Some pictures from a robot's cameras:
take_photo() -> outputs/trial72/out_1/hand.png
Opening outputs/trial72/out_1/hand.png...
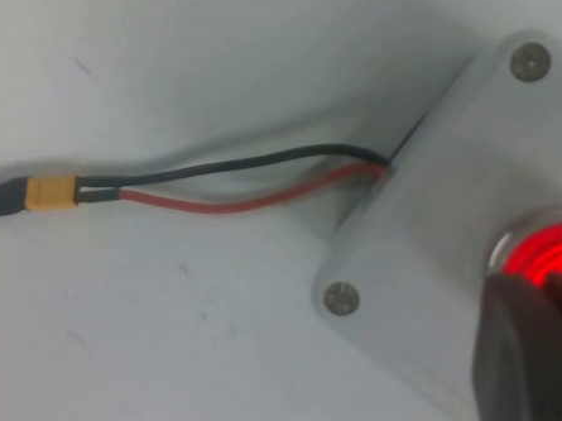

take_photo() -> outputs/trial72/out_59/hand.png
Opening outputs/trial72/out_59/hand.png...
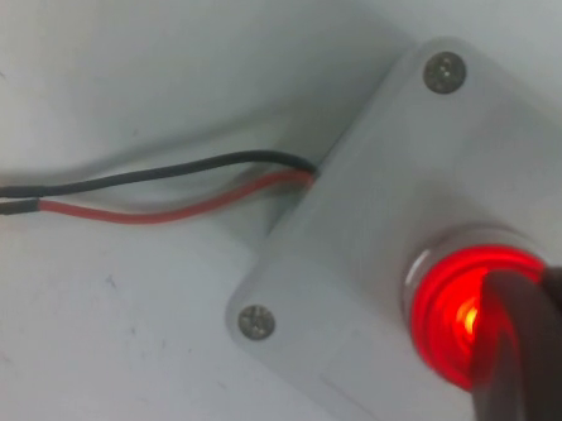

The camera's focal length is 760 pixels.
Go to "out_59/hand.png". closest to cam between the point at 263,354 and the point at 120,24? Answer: the point at 263,354
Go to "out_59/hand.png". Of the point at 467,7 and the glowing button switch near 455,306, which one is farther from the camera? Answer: the point at 467,7
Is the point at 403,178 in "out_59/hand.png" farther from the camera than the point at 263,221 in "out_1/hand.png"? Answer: no
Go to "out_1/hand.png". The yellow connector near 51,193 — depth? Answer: 22.7 centimeters
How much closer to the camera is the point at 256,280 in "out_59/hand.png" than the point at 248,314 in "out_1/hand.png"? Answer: 8.3 centimeters
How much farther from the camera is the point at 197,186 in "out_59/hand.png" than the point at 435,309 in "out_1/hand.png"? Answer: 5.7 centimeters
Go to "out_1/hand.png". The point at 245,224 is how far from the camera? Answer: 22.5 centimeters
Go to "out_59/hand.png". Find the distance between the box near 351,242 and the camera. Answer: 14.2 centimeters
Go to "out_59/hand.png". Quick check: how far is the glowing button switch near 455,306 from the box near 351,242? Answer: 2.2 centimeters
